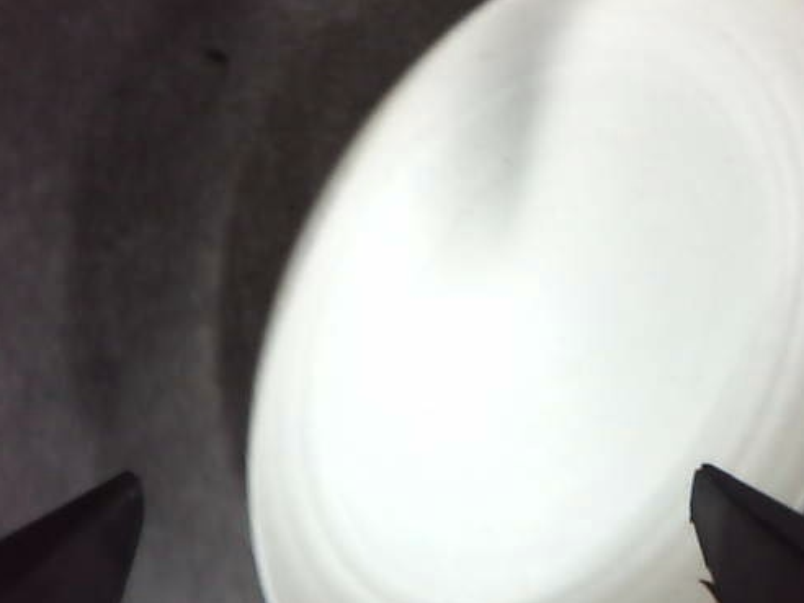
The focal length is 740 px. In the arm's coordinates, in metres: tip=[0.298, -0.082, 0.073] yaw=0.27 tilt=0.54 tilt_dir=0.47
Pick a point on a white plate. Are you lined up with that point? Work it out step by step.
White plate: at (571, 327)
Spot straight below the gripper: (317, 401)
Error right in the image ≈ 0.075 m
Error up in the image ≈ 0.004 m
Image right, in the arm's axes = (cos(yaw), sin(yaw)) = (cos(0.27), sin(0.27)) = (0.964, 0.267)
Image up, in the arm's axes = (-sin(yaw), cos(yaw)) = (-0.267, 0.964)
Move = error right · image right + error up · image up = 0.075 · (0.964, 0.267) + 0.004 · (-0.267, 0.964) = (0.071, 0.024) m
Target = tip + move = (0.298, -0.082) + (0.071, 0.024) = (0.369, -0.058) m
Length of the move = √(0.071² + 0.024²) = 0.075 m
Lined up (within 0.02 m)? 0.075 ≥ 0.02, so no
